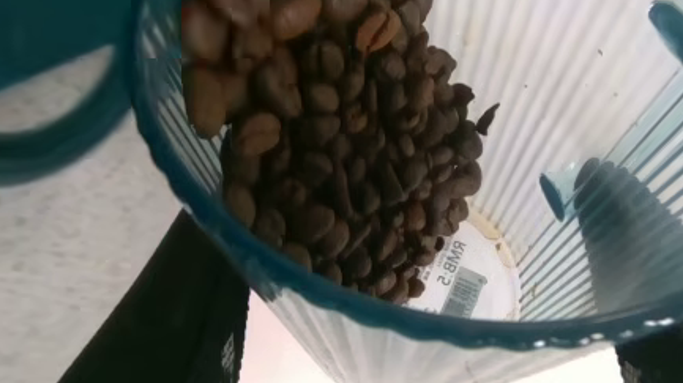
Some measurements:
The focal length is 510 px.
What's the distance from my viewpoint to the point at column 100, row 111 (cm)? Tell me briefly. 11.2 centimeters.
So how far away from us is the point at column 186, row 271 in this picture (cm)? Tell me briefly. 8.9 centimeters from the camera.
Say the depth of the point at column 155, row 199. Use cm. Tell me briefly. The depth is 31.2 centimeters.
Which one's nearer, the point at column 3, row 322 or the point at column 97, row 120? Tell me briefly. The point at column 97, row 120 is in front.
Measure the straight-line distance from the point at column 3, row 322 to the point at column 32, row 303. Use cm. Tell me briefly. About 1.4 centimeters, straight-line.
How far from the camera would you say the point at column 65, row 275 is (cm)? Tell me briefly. Around 27.1 centimeters.
